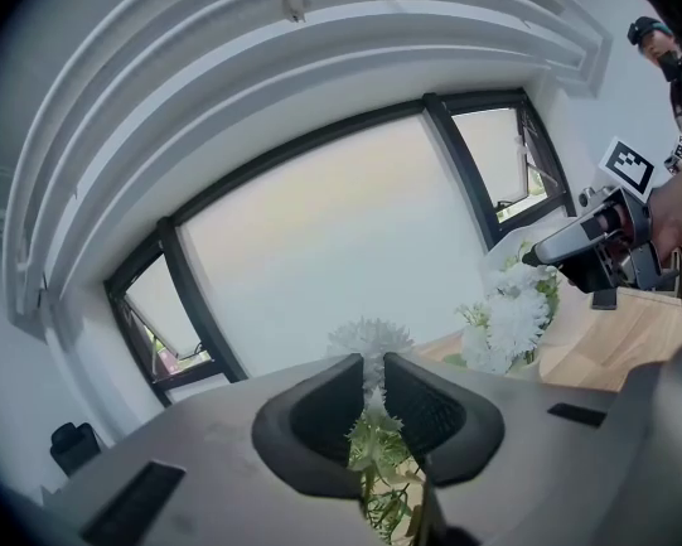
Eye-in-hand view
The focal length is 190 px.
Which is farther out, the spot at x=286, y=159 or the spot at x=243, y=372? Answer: The spot at x=243, y=372 is further.
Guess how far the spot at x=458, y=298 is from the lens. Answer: Maybe 91.7 centimetres.
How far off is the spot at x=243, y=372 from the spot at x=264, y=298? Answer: About 47.5 centimetres.
